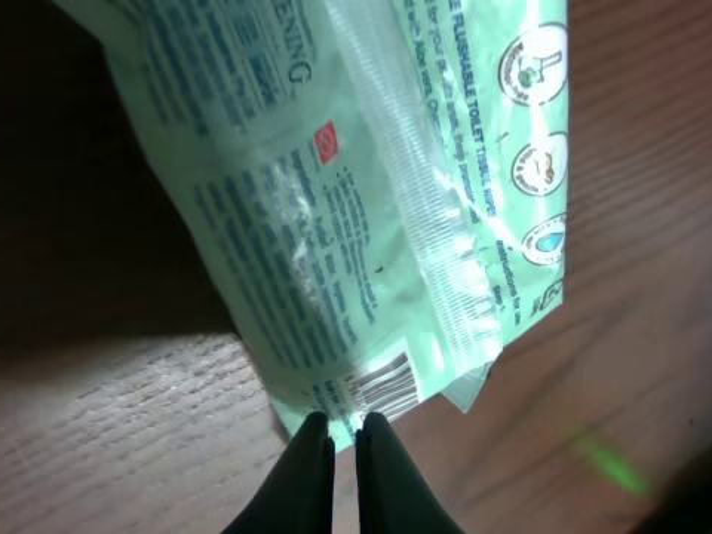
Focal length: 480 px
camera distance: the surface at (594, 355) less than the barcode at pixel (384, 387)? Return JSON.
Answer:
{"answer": false}
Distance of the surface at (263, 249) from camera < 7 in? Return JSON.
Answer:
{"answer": true}
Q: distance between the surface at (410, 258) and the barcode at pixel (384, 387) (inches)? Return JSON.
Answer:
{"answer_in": 1.1}
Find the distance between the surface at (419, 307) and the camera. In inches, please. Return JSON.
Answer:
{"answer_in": 3.7}
